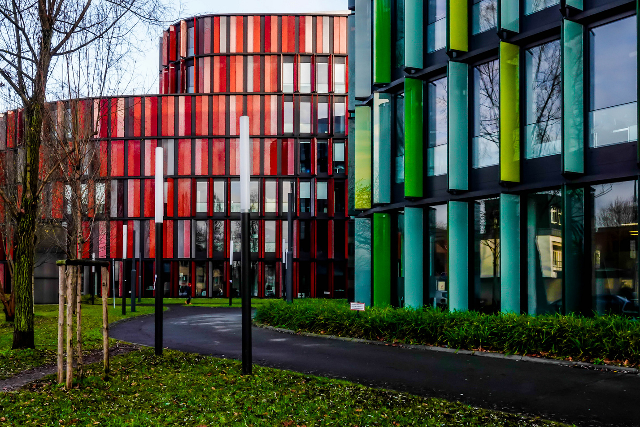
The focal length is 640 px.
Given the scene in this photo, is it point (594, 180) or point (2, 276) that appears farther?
point (2, 276)

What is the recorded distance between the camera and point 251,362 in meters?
9.57

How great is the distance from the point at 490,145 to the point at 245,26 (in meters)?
37.3

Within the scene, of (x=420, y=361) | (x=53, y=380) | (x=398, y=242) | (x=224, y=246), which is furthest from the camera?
(x=224, y=246)

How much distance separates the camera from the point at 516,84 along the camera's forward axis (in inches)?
614

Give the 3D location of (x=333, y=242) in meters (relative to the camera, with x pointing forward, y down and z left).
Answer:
(48.02, 2.18, -1.03)

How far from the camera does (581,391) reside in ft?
27.0

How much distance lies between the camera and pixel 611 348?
10211 millimetres

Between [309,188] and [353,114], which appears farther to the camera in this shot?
[309,188]

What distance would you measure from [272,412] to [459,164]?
1121 cm

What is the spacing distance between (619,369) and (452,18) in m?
10.4

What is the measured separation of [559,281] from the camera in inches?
572

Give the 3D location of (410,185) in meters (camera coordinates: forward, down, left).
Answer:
(18.07, -0.77, -2.53)

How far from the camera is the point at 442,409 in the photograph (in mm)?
7317

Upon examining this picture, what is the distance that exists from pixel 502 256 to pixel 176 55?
4458 cm

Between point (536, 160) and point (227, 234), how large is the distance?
115ft

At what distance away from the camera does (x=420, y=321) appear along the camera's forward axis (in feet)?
43.1

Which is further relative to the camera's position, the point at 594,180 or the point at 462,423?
the point at 594,180

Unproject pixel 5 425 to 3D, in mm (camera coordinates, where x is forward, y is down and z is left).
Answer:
(6553, 2156, 3204)

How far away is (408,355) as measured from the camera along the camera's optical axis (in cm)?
1159

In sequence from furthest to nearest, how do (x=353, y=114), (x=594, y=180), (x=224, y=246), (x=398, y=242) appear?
(x=224, y=246) > (x=353, y=114) > (x=398, y=242) > (x=594, y=180)

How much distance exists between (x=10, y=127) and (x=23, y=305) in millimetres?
36270

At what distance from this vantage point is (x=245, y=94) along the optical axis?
1931 inches
